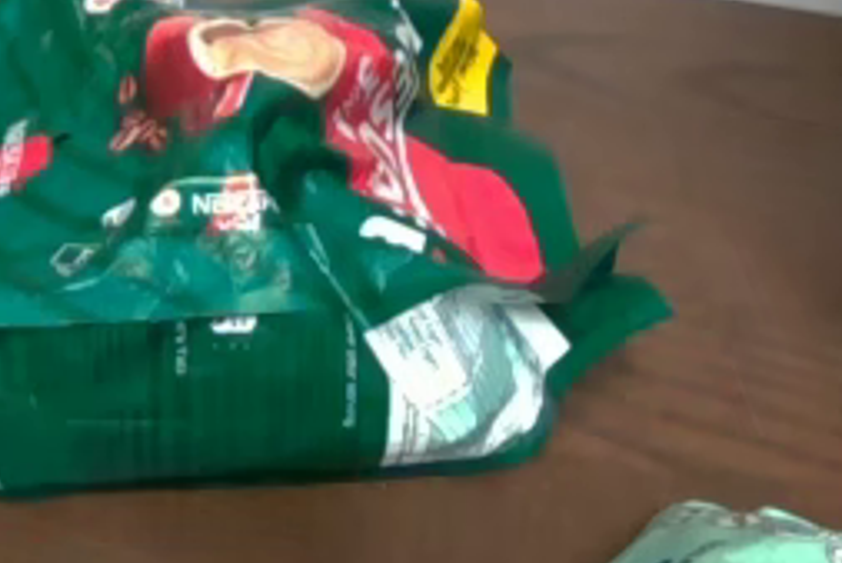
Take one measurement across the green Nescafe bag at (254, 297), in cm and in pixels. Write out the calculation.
Physical size ≈ 15.1 cm
Edges: (254, 4), (254, 478)
Apparent size = 478 - 4 = 474 px
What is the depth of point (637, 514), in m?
0.309
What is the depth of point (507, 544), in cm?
29.8
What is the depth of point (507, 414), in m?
0.303
